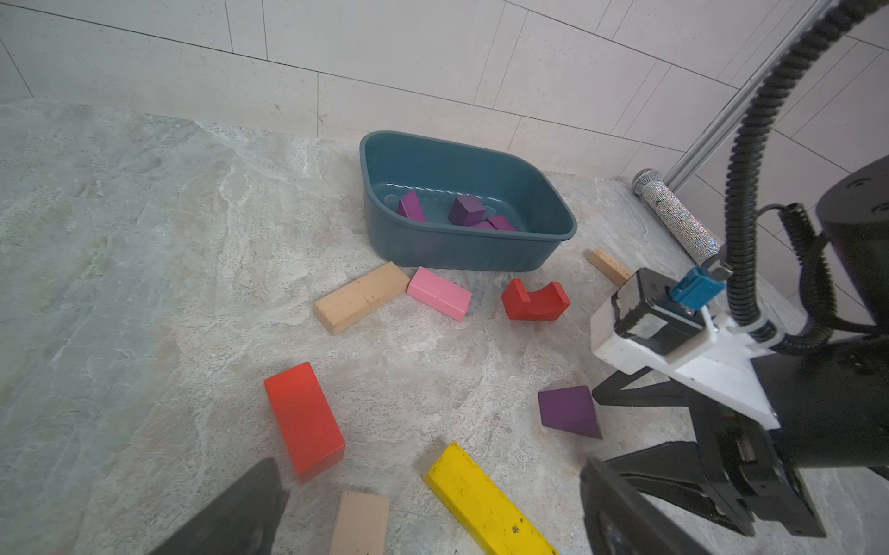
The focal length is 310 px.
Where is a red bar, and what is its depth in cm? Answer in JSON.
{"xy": [307, 422], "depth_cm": 19.6}
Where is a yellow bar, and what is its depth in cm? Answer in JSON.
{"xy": [495, 523], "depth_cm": 19.6}
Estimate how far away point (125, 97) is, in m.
0.363
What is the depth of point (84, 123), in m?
0.333
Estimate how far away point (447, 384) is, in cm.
26.4
